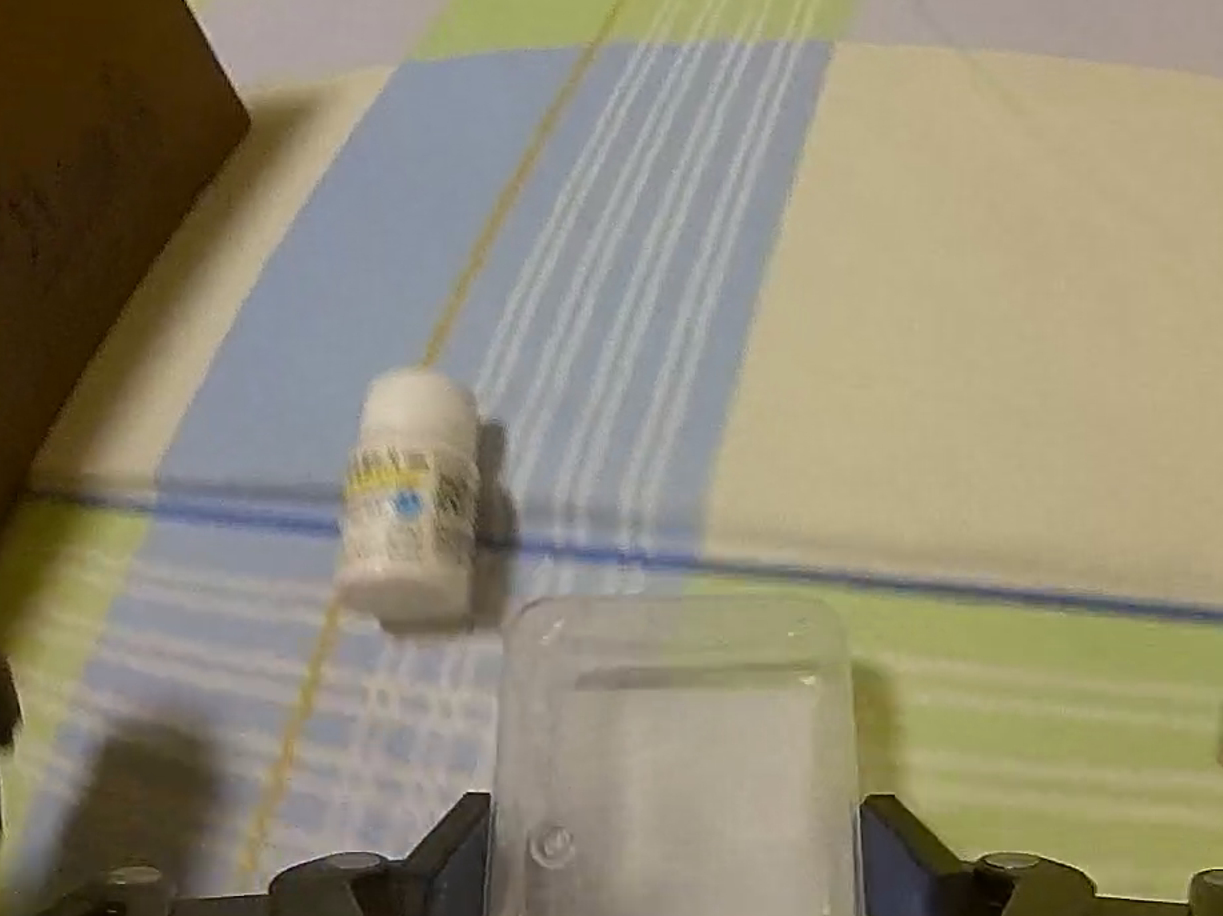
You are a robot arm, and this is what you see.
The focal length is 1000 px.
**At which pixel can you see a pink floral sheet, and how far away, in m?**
There isn't a pink floral sheet in this view.

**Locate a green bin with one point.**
I can't spot any green bin.

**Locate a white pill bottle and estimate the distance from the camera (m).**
x=410, y=495, 0.186 m

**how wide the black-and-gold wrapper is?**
This image doesn't seem to have a black-and-gold wrapper in it.

